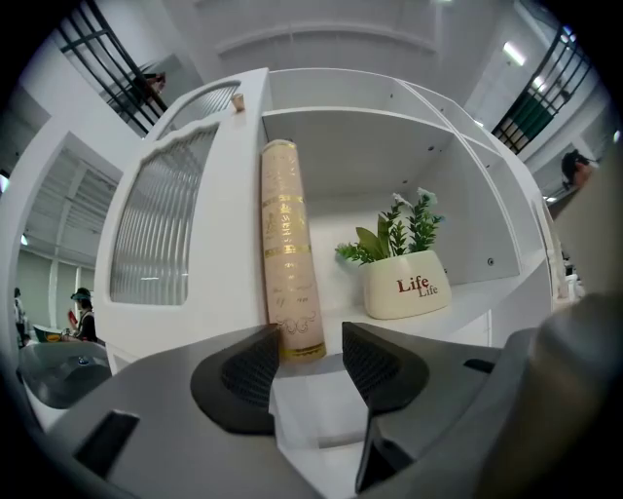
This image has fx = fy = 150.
How wide do my fingers need to spread to hold the book?
Answer: 39 millimeters
